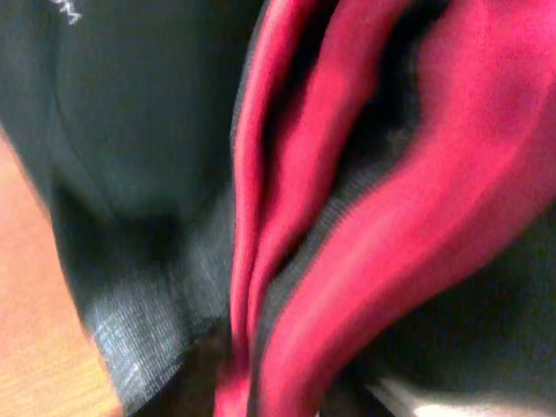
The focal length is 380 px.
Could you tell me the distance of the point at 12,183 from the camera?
0.244 meters

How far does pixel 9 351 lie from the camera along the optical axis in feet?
0.863

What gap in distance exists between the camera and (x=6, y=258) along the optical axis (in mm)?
253

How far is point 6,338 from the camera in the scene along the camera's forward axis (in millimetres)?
262

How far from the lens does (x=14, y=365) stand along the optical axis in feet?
0.866

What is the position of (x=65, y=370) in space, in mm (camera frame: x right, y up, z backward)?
(-147, -112, -255)

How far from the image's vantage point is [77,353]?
0.824ft

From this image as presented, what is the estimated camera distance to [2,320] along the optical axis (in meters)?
0.261

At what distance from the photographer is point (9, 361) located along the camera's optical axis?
0.264 metres

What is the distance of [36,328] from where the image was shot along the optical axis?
0.256 m
